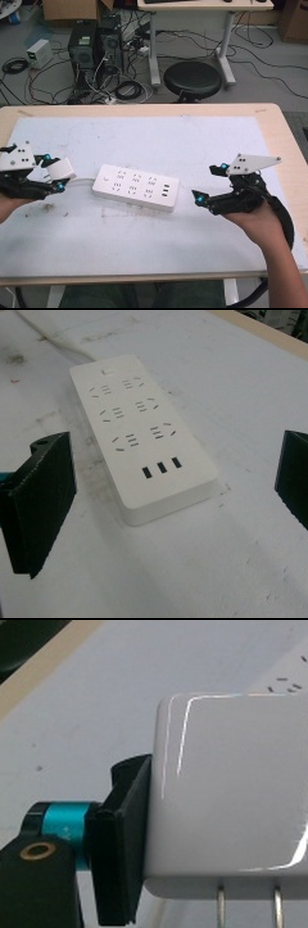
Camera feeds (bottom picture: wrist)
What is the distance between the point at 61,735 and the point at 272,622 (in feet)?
0.79

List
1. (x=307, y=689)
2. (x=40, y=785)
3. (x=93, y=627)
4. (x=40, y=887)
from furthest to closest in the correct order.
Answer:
1. (x=93, y=627)
2. (x=40, y=785)
3. (x=307, y=689)
4. (x=40, y=887)

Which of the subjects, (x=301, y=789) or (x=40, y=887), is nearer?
(x=40, y=887)

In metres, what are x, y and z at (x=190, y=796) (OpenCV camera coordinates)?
(0.010, 0.006, 0.096)

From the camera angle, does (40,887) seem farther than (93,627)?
No

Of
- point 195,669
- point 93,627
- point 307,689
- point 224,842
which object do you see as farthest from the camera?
point 93,627

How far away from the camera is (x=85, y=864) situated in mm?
85

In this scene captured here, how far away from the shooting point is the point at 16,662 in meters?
0.96

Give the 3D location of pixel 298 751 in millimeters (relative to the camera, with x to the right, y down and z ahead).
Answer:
(39, -6, 96)

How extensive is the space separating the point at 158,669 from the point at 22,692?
0.16 m

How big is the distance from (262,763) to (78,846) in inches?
1.97

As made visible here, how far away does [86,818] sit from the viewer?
8.0 centimetres

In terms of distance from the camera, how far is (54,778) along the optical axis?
1.072ft

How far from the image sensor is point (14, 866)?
0.228 ft

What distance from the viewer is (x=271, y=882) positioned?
0.09m

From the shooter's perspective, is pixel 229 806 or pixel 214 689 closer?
pixel 229 806

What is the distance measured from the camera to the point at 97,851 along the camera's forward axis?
79 millimetres

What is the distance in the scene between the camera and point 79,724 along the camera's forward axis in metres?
0.36

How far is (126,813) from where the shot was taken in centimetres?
8.0

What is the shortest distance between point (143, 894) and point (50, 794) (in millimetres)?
126

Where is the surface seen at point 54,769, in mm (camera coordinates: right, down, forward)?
(-83, -4, 335)

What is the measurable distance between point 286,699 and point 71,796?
22.9cm
